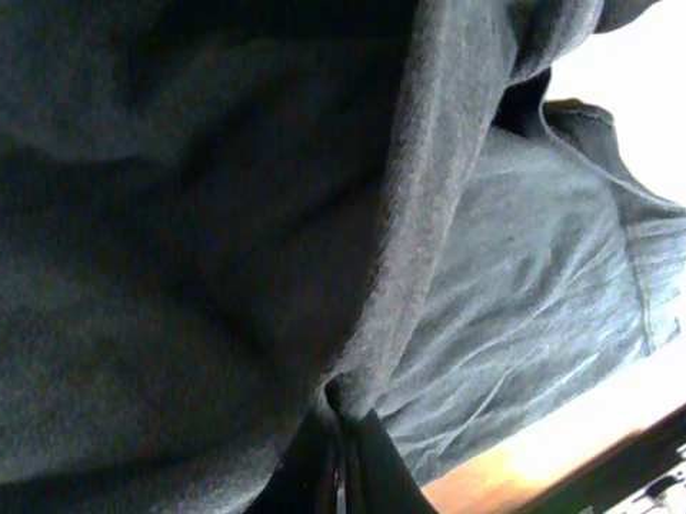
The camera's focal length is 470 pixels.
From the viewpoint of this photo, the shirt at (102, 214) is 13.3 cm away.
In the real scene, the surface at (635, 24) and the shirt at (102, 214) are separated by 18.4 cm, point to point.
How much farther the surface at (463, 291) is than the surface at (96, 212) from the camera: 6.3 cm.
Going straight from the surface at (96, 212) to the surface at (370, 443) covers 10.5 cm.
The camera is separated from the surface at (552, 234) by 19.4 cm.
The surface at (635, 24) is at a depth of 15.7 cm.
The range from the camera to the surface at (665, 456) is 35.1 cm.
